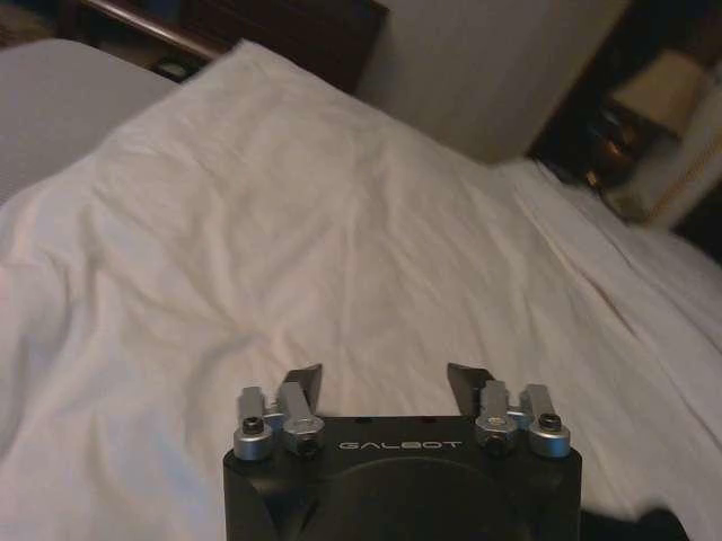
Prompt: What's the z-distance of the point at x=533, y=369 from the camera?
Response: Roughly 69.8 cm.

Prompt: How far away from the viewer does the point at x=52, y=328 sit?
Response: Roughly 38.6 cm.

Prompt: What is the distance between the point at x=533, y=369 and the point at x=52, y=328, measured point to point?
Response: Roughly 63.1 cm.

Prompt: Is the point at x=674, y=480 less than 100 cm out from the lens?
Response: Yes.

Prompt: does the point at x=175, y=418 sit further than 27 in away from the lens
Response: No.

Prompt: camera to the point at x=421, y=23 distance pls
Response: Roughly 306.3 cm.

